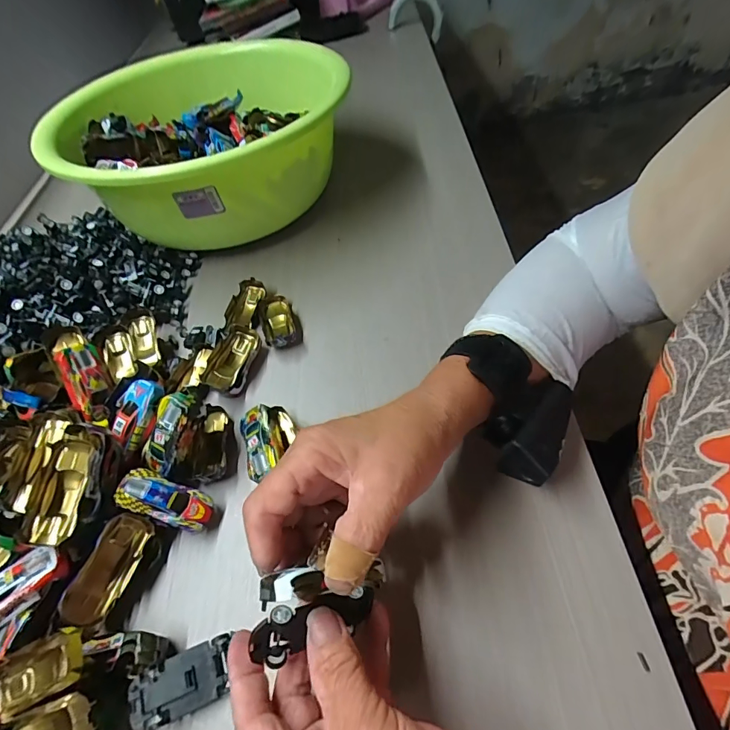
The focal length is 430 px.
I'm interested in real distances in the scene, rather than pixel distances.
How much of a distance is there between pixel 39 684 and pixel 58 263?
1.270 feet

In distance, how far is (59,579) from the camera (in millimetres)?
255

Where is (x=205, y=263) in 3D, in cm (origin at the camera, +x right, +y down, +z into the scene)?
(-18.0, -11.4, 48.0)

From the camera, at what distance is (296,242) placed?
48.2 cm

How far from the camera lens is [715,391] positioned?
0.218 meters

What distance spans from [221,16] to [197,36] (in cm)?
17.8

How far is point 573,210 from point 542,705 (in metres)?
1.933

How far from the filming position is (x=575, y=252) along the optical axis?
0.317 metres

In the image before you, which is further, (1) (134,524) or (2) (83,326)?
(2) (83,326)

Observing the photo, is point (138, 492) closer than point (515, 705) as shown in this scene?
No

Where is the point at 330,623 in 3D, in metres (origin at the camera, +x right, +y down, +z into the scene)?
(-0.017, 0.123, 0.204)

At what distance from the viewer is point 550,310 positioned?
0.944ft

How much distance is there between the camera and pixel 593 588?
0.811 feet

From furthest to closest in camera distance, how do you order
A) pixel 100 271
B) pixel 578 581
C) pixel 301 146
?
1. pixel 100 271
2. pixel 301 146
3. pixel 578 581

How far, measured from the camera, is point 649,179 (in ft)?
0.844

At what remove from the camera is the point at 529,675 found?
9.20 inches

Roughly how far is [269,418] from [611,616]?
0.253m

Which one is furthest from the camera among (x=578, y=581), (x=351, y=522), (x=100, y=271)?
(x=100, y=271)

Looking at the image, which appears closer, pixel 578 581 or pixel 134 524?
pixel 578 581

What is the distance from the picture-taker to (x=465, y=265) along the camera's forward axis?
45.0 centimetres

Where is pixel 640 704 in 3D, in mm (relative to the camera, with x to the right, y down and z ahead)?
(140, 173, 217)

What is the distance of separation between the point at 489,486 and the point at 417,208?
1.108 feet

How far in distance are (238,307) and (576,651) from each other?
381 millimetres
